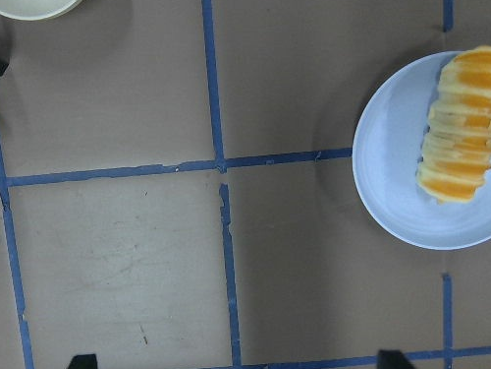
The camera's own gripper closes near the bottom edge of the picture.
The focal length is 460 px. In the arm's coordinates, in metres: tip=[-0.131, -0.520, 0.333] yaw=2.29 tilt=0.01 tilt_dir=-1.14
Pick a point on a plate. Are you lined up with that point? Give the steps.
Plate: at (393, 123)
Going straight down, the gripper lands at: (215, 217)
Offset right in the image ~ 0.188 m
Offset up in the image ~ 0.096 m
Image right, in the arm's axes = (cos(yaw), sin(yaw)) = (cos(2.29), sin(2.29)) = (-0.659, 0.752)
Image up, in the arm's axes = (-sin(yaw), cos(yaw)) = (-0.752, -0.659)
Move = offset right * image right + offset up * image up = 0.188 * (-0.659, 0.752) + 0.096 * (-0.752, -0.659) = (-0.196, 0.078) m
Target = tip + move = (-0.131, -0.520) + (-0.196, 0.078) = (-0.327, -0.442) m
Length of the move = sqrt((-0.196)**2 + 0.078**2) = 0.211 m
Lined up (within 0.02 m)? 0.211 >= 0.02, so no
